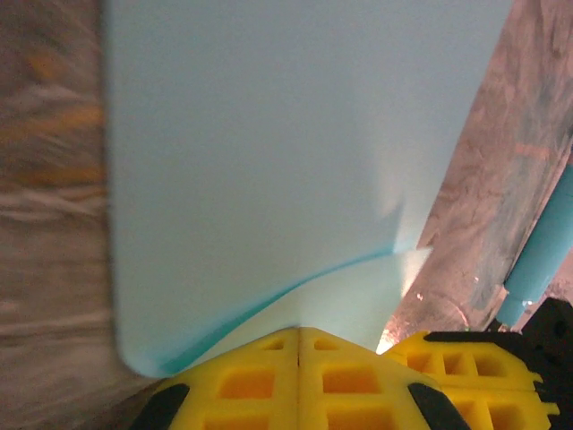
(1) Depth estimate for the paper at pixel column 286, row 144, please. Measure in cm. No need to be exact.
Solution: 6
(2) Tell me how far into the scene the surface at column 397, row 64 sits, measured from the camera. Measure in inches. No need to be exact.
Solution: 3
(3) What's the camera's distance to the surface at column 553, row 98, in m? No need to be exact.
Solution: 0.20
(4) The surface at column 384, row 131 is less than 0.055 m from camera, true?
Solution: no
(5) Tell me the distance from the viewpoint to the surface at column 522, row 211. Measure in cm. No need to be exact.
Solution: 27
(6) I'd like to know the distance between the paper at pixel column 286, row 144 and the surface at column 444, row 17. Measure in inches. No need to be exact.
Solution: 2
